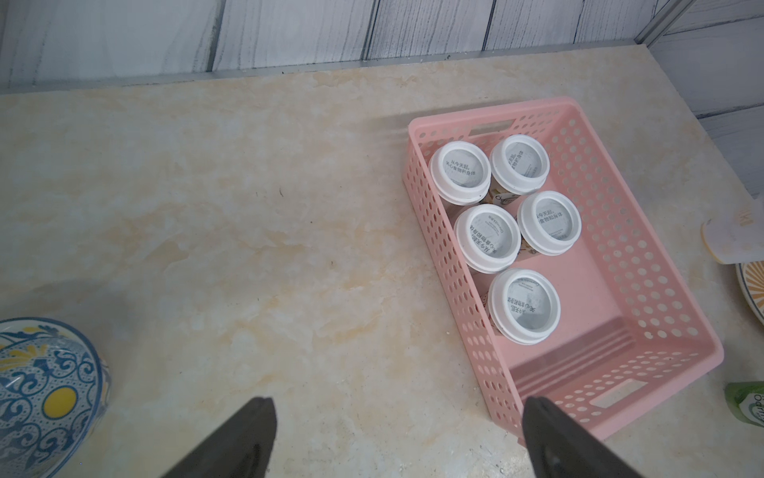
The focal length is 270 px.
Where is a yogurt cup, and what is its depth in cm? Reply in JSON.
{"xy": [547, 213], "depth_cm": 29.8}
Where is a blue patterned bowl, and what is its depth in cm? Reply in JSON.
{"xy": [75, 400], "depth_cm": 22.9}
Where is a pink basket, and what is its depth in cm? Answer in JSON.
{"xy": [632, 344], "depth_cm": 34.7}
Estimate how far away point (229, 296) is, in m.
0.284
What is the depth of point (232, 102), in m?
0.357
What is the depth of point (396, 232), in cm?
34.2
